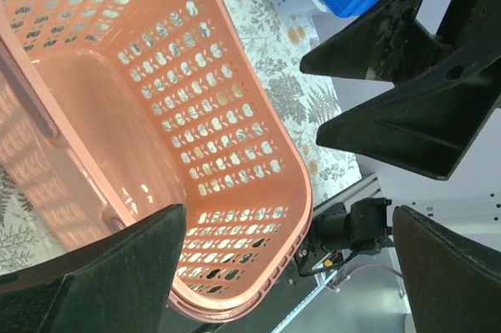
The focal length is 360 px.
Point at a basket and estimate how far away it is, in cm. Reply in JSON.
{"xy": [123, 117], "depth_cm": 41.6}
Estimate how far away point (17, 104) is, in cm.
23.3
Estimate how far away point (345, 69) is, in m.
0.280
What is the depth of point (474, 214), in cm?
49.7
